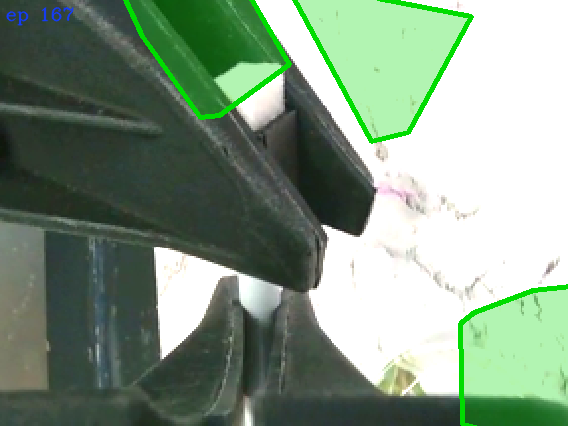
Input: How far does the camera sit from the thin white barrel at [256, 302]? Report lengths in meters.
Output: Around 0.119 m.
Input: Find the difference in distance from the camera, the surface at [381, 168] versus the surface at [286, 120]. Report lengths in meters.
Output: Around 0.186 m.
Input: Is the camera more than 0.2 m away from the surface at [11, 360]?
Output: Yep.
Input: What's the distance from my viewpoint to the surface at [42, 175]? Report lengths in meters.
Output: Around 0.113 m.
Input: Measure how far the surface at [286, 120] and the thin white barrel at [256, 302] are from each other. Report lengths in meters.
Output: Around 0.041 m.
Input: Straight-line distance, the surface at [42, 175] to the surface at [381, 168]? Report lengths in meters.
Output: Around 0.200 m.
